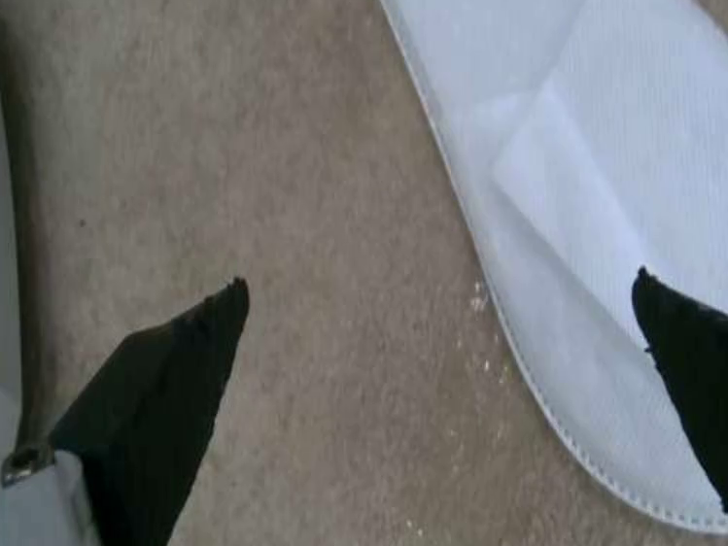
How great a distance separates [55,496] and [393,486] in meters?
0.158

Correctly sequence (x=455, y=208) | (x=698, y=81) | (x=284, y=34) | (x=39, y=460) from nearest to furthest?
(x=39, y=460), (x=698, y=81), (x=455, y=208), (x=284, y=34)

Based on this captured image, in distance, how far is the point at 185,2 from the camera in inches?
11.85

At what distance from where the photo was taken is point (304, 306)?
0.784 feet

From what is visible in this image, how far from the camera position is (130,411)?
79 millimetres

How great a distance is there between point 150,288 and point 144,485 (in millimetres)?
232

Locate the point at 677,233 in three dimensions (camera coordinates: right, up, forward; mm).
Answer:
(108, 10, 156)

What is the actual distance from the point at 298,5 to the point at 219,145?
0.238 ft

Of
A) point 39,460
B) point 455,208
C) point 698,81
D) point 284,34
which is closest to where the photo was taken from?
point 39,460

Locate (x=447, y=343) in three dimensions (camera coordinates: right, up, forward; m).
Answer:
(0.036, -0.022, 0.202)

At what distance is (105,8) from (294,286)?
21.6 centimetres

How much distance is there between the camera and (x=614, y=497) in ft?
0.539

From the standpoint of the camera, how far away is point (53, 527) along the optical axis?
0.065 m

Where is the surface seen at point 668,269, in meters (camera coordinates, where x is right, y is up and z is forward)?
(0.105, 0.001, 0.157)

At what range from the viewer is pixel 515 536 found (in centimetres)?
18.0

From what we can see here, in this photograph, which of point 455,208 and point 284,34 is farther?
point 284,34

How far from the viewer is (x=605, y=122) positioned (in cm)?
17.1

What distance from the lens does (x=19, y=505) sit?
0.067m

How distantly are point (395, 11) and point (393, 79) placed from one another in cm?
2.2

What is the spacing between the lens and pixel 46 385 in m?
0.332

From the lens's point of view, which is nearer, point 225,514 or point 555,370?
point 555,370

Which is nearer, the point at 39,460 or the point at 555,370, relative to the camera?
the point at 39,460

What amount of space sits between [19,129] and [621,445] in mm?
424
